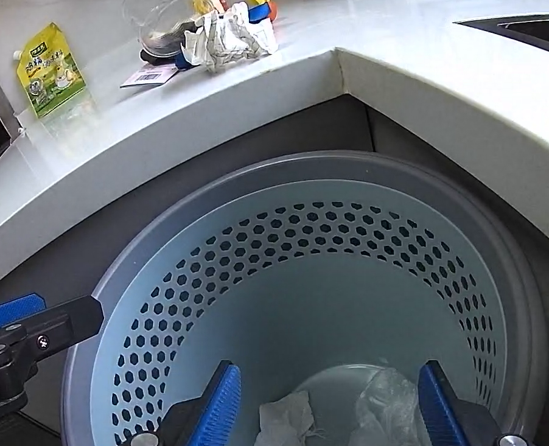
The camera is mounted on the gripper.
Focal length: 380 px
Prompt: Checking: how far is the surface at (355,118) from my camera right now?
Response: 28.0 cm

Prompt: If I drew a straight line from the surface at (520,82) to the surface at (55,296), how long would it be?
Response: 35.0 cm

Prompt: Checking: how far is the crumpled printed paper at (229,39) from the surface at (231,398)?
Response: 24.3 cm

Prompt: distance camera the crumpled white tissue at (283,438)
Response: 33.3 cm

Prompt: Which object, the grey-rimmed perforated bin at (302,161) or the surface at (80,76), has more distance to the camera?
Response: The surface at (80,76)

